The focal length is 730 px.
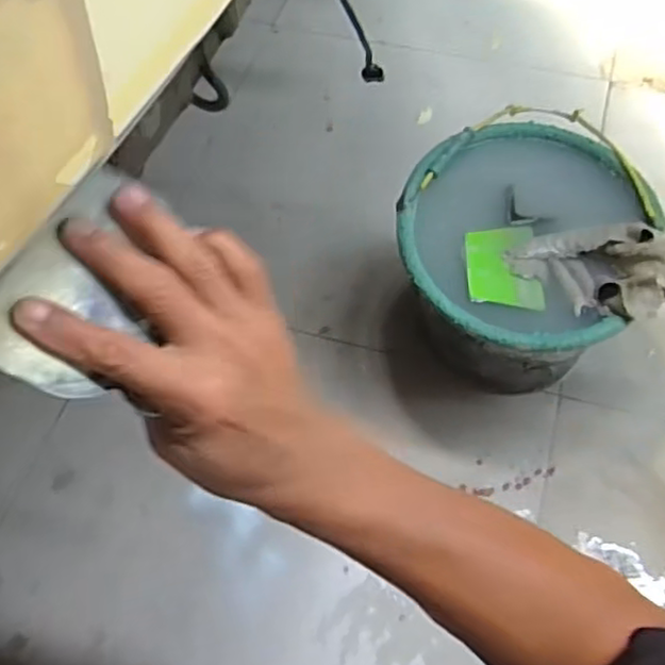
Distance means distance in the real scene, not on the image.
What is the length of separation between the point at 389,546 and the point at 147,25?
26.2cm

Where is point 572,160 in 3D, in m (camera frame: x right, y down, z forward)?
(0.284, -0.205, 0.845)

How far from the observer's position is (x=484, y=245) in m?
0.803

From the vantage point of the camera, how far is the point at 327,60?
1.277 meters

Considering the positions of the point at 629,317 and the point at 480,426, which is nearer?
the point at 629,317

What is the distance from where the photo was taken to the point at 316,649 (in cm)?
77.4

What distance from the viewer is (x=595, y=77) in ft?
4.024

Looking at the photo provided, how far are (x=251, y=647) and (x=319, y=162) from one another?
707 millimetres

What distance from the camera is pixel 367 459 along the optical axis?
0.378 m

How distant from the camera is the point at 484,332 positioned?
2.391 feet

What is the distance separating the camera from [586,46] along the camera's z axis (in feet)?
4.090

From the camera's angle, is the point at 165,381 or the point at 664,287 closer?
the point at 165,381

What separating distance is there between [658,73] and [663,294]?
0.693 m

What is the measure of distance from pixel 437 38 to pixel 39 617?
1.086 metres

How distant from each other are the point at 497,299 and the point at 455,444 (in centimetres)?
22.7

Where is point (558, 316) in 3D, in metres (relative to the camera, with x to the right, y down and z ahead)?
(0.234, -0.018, 0.749)

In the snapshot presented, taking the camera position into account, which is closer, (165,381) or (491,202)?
(165,381)

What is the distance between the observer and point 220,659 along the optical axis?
30.58 inches

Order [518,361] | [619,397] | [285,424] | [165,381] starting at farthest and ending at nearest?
1. [619,397]
2. [518,361]
3. [285,424]
4. [165,381]

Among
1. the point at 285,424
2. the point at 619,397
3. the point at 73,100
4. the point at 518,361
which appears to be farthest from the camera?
the point at 619,397

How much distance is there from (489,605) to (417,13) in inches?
46.81

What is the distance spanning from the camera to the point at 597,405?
90.4cm

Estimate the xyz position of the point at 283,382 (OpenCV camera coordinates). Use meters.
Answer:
(-0.023, 0.023, 0.348)
